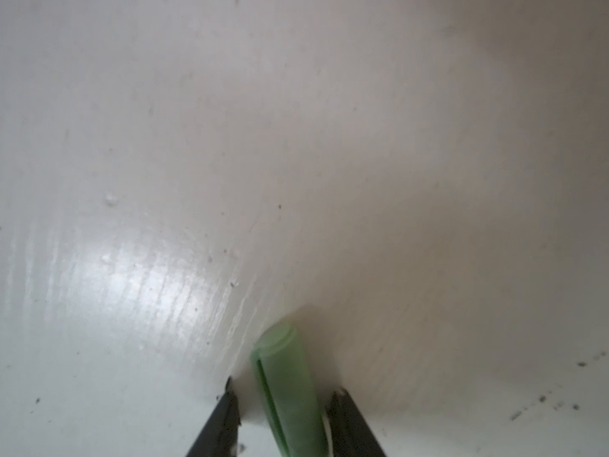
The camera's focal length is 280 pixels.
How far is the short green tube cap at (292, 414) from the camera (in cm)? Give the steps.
Real size ≈ 1.8 cm
Opposite edges: (268, 422), (320, 405)
Apparent size = √((320 - 268)² + (422 - 405)²) = 55 px
Depth = focal length × real size / apparent size = 280 × 1.8 / 55 = 9.2 cm
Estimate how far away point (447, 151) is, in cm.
7.4
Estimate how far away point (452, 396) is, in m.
0.10
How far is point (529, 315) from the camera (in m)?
0.09
